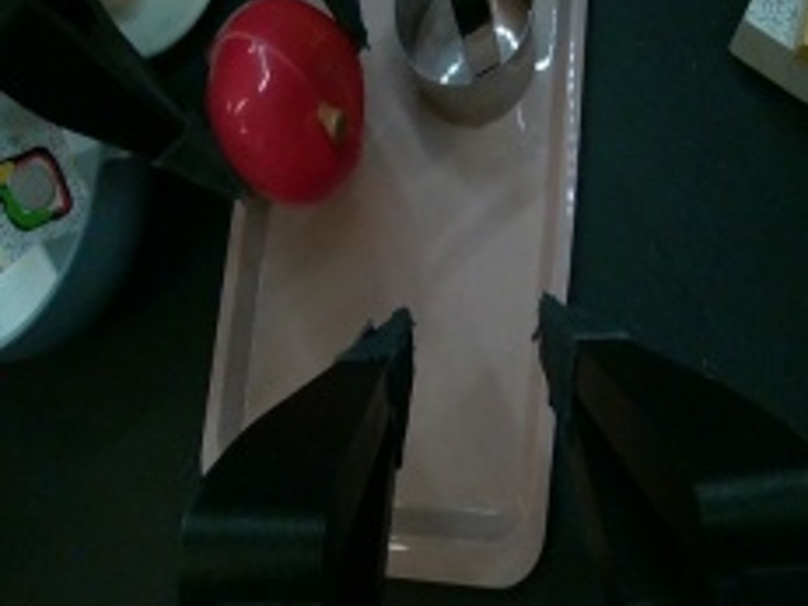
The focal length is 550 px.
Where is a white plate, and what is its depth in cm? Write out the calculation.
Location: (463, 229)
Opposite edges: (234, 211), (568, 245)
Apparent span = √((568 - 234)² + (245 - 211)²) = 336 px
Real span ≈ 15.8 cm
Depth = focal length · real span / apparent span = 550 · 15.8 / 336 = 25.9 cm
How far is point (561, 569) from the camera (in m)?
0.215
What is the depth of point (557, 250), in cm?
22.5
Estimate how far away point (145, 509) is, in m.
0.265
